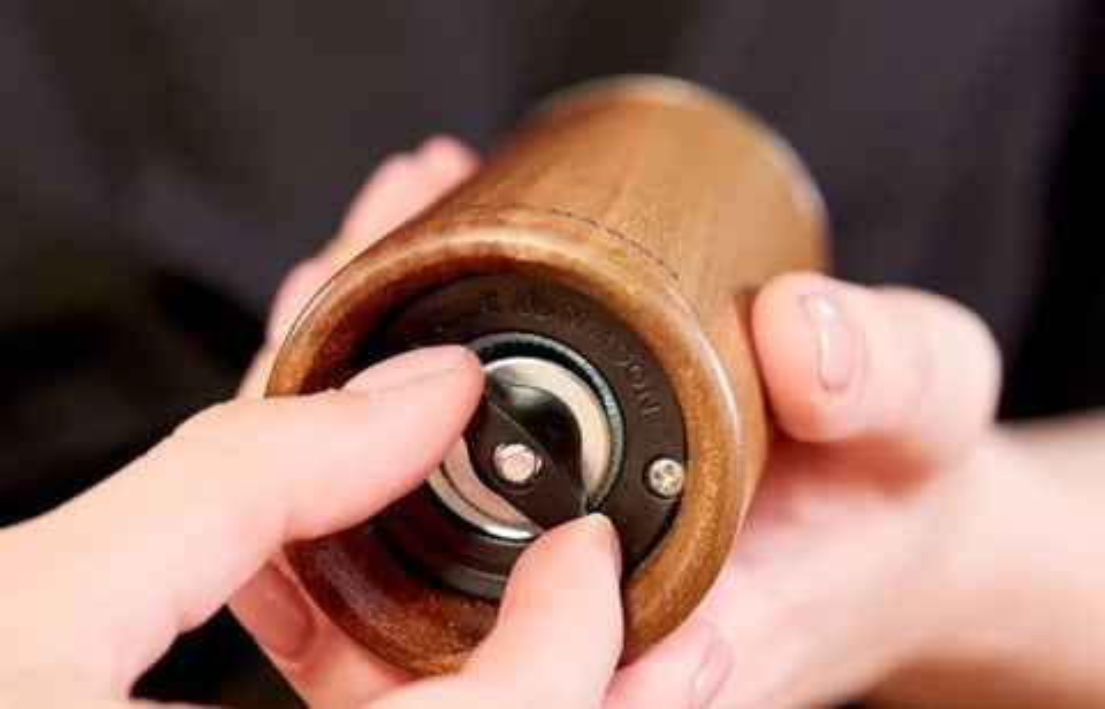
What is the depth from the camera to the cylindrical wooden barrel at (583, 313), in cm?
31.5
